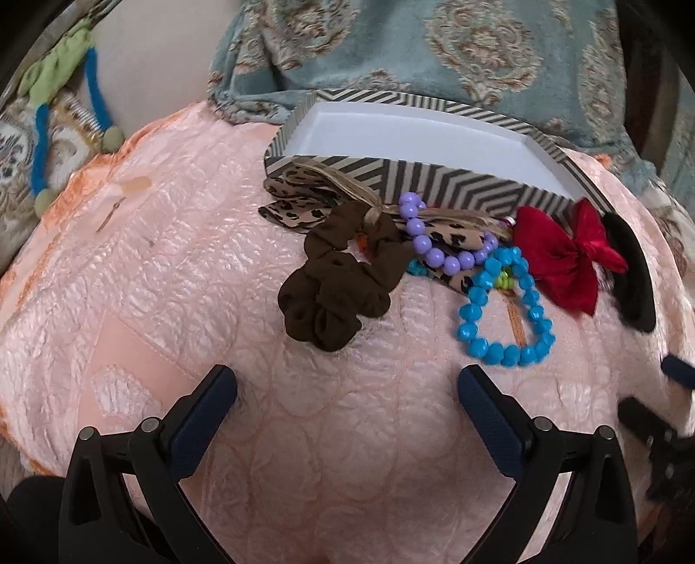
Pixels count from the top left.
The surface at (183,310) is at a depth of 12.0 centimetres.
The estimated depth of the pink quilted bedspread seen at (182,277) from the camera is 13.2 centimetres.
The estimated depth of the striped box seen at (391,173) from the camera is 15.7 centimetres.
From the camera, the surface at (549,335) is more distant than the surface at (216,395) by 2.4 centimetres.
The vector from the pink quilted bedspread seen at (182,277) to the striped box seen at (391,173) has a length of 14.1 centimetres.
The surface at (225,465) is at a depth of 7.8 centimetres.
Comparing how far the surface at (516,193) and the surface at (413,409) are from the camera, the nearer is the surface at (413,409).
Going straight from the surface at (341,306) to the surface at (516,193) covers 15.3 centimetres.
